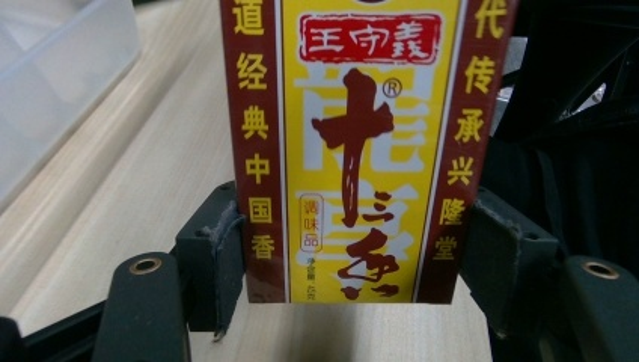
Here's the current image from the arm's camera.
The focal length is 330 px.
Operator: how far away is the point at 244,254 from the camera in this shot
I need it in centimetres.
Robot: 8.5
Operator: How far is the point at 418,296 from where the picture was taken (centimetres)?
Robot: 9.0
Operator: Guess how far the point at 217,168 is from the lens. I need it in centimetres.
Robot: 17.6
Operator: From this vantage point, how far off is the point at 207,74 (centimetres)?
Robot: 21.8
Operator: What is the Euclidean distance between the point at 244,254 and the point at 553,242 (centimetres)?
Robot: 7.0
Operator: When you look at this photo, can you tell me which of the two, the point at 596,163 or the point at 454,104, is positioned farther away from the camera that took it?
Robot: point at 596,163
Operator: Guess how far the point at 553,242 is from the lens. I need it in centimetres.
Robot: 6.5
Operator: How far is the point at 454,104 located from the point at 217,168 (centimetres)?
Robot: 13.6
